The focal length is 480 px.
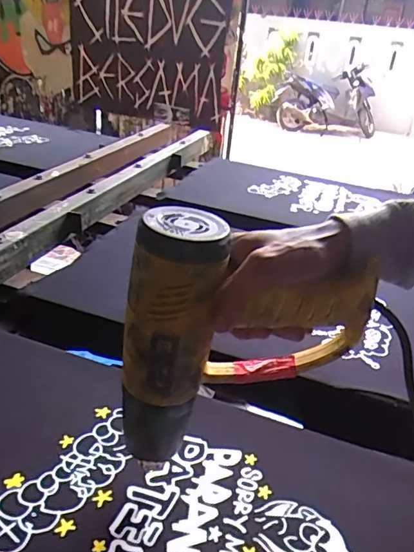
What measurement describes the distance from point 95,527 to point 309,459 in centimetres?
23.2

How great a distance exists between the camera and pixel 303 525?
0.446m

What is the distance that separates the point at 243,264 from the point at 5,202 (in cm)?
74.2

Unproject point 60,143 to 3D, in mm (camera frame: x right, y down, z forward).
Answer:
(-418, -377, 1351)

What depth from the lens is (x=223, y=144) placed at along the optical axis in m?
2.759

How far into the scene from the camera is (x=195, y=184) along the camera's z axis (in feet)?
4.009

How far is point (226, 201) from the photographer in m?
1.137

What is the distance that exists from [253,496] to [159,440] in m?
0.110

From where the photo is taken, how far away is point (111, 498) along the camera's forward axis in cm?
45.3

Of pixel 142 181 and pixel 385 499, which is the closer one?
pixel 385 499

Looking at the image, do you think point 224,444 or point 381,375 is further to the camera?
point 381,375

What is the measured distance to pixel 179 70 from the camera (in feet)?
8.367

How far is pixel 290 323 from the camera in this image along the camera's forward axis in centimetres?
37.3

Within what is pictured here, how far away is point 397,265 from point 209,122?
2.629 m

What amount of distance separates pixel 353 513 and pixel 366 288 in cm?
26.1

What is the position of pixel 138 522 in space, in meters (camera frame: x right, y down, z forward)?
(-0.061, 0.219, 0.435)

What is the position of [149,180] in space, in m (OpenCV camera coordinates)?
(-0.138, -0.231, 1.146)

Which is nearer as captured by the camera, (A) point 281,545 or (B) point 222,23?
(A) point 281,545

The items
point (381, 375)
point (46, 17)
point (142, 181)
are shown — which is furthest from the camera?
point (46, 17)

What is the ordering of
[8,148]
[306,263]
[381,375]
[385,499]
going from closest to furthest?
[306,263]
[385,499]
[381,375]
[8,148]

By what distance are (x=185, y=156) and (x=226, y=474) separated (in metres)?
0.960

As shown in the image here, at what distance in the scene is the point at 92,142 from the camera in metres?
1.380

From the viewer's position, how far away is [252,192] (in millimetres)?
1174
